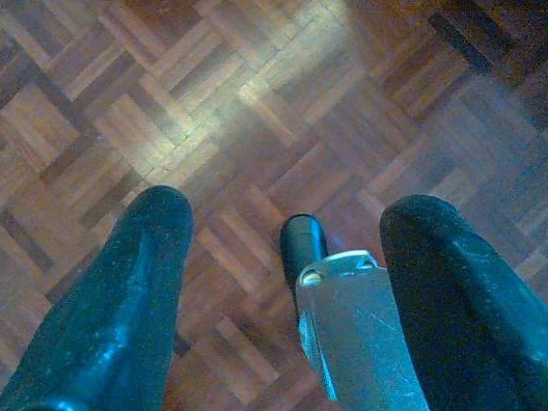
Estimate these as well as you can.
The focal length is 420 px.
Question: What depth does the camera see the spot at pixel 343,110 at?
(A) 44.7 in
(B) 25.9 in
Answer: (B) 25.9 in

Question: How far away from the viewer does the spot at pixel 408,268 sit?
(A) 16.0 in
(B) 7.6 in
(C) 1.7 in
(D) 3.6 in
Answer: (D) 3.6 in

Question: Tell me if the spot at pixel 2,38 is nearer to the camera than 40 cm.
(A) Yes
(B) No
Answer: (B) No

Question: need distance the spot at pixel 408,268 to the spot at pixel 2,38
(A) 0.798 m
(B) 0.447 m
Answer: (A) 0.798 m

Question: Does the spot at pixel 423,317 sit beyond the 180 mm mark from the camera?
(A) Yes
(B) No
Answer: (B) No

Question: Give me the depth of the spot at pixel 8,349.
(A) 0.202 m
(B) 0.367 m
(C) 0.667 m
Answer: (C) 0.667 m

